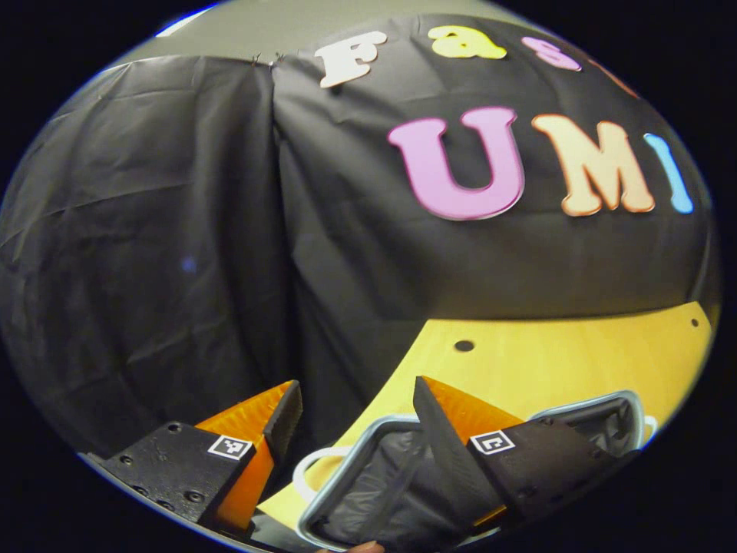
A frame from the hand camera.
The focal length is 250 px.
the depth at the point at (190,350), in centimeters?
46.1 cm.

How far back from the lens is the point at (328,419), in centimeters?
80.3 cm.

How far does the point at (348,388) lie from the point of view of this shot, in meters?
0.869 m.

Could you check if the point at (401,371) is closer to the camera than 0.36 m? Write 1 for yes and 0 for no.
0

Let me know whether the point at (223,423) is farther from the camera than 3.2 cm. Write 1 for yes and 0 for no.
1

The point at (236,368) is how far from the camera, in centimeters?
54.7 cm.

